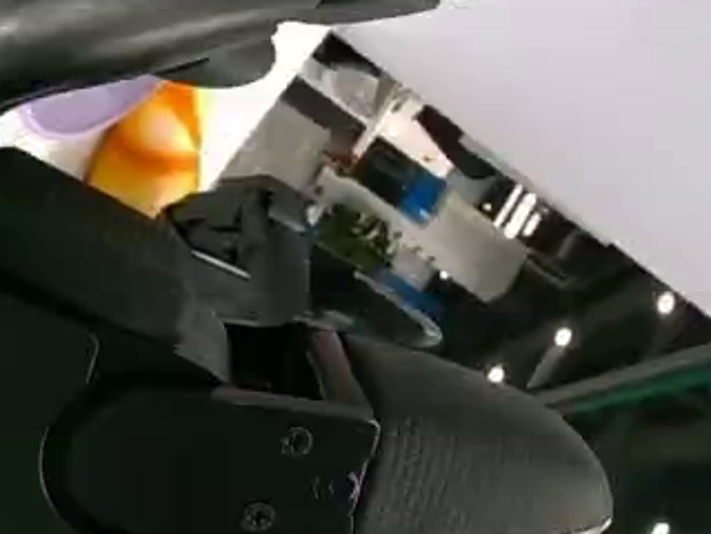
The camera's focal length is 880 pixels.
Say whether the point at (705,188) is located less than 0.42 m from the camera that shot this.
no
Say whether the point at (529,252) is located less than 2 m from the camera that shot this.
no
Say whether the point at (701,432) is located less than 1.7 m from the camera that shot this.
no
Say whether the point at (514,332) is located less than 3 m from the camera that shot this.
no
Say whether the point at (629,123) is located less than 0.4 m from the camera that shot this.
no
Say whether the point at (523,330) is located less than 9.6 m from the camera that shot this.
yes
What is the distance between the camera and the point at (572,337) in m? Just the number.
4.57
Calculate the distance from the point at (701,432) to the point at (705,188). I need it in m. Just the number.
3.12
